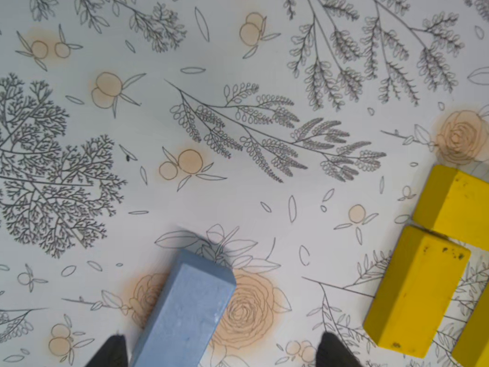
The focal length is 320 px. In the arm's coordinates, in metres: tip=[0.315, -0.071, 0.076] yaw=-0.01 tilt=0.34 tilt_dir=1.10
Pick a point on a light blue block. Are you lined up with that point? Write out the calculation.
Light blue block: pixel (183, 321)
Spot straight below the gripper: (199, 271)
Gap right in the image ≈ -0.008 m
Gap up in the image ≈ -0.022 m
Image right, in the arm's axes = (cos(yaw), sin(yaw)) = (cos(-0.01), sin(-0.01)) = (1.000, -0.010)
Image up, in the arm's axes = (-sin(yaw), cos(yaw)) = (0.010, 1.000)
Move = gap right × image right + gap up × image up = -0.008 × (1.000, -0.010) + (-0.022) × (0.010, 1.000) = (-0.008, -0.022) m
Target = tip + move = (0.315, -0.071) + (-0.008, -0.022) = (0.307, -0.093) m
Length of the move = √((-0.008)² + (-0.022)²) = 0.023 m
Lined up (within 0.02 m)? 0.023 ≥ 0.02, so no
